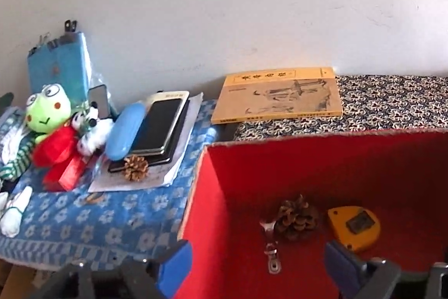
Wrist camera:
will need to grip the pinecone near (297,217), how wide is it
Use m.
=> The pinecone near (297,217) is approximately 0.046 m in width.
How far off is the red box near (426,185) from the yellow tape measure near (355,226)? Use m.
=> The actual distance between the yellow tape measure near (355,226) and the red box near (426,185) is close to 0.109 m.
